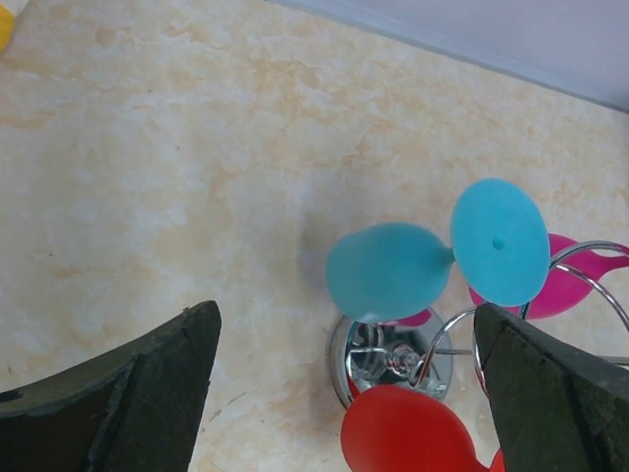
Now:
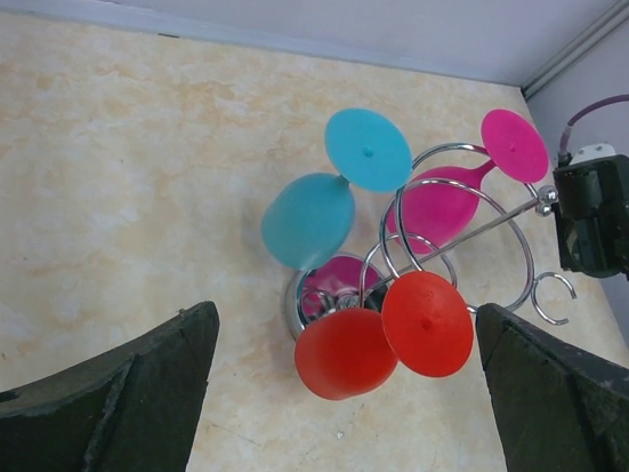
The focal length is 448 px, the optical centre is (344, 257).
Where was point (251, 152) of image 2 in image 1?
[326, 156]
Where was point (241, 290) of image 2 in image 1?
[286, 323]
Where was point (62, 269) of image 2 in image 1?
[90, 272]
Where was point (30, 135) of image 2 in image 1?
[78, 101]
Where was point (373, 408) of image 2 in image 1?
out of view
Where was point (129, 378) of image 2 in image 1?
on the gripper
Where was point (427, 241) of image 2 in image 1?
hidden
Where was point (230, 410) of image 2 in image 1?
[250, 462]
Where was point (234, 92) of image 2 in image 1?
[319, 78]
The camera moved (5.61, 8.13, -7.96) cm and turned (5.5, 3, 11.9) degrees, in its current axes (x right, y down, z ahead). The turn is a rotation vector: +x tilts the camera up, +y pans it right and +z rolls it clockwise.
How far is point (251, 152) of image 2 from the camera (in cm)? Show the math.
Match in image 1: (326, 156)
Lens distortion: small
Without the rotation = (326, 156) rotated by (-5.5, -3, -11.9) degrees = (287, 208)
Parallax in y = 208 − 152 = 56 px
Pixels from centre = 208 − 257 = -49 px
Depth = (focal length × move down − pixels from centre × move ahead) / parallax = (448 × 8.13 − (-49) × (-7.96)) / 56 = (3642.24 − 390.04) / 56 = 3252.2 / 56 = 58.1 cm
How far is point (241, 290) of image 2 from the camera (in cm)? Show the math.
Match in image 1: (286, 323)
Lens distortion: small
Without the rotation = (286, 323) rotated by (-5.5, -3, -11.9) degrees = (281, 381)
Parallax in y = 381 − 290 = 91 px
Pixels from centre = 381 − 257 = 124 px
Depth = (focal length × move down − pixels from centre × move ahead) / parallax = (448 × 8.13 − 124 × (-7.96)) / 91 = (3642.24 − (-987.04)) / 91 = 4629.28 / 91 = 50.9 cm
